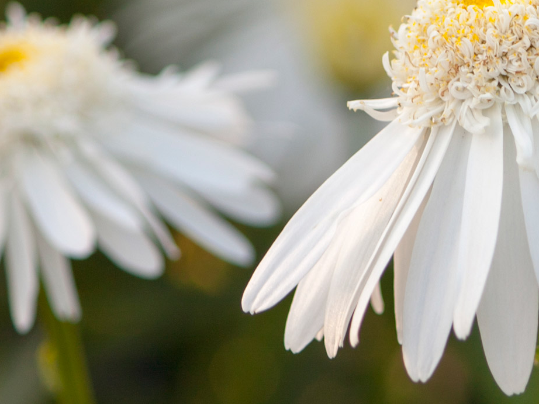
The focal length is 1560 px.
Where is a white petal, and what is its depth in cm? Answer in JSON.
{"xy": [510, 290], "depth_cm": 16.5}
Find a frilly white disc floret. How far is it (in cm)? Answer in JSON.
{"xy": [520, 39], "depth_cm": 17.5}
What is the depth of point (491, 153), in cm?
16.9
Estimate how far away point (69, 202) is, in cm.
22.7
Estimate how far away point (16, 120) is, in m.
0.237
